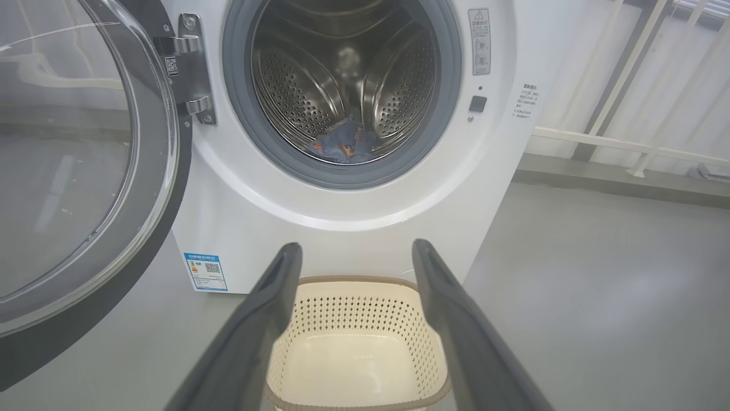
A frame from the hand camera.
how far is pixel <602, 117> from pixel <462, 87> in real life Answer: About 51.6 inches
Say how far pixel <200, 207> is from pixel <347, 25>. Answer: About 17.5 inches
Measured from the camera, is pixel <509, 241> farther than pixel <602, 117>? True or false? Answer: False
